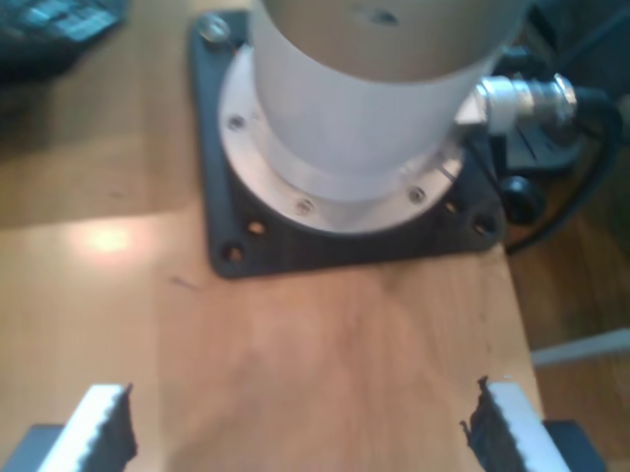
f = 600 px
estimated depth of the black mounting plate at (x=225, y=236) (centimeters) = 28.1
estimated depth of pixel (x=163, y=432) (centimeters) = 25.7
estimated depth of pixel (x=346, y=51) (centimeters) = 15.9
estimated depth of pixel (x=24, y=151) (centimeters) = 28.8
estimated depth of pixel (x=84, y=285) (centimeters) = 27.2
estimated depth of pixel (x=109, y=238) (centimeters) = 28.0
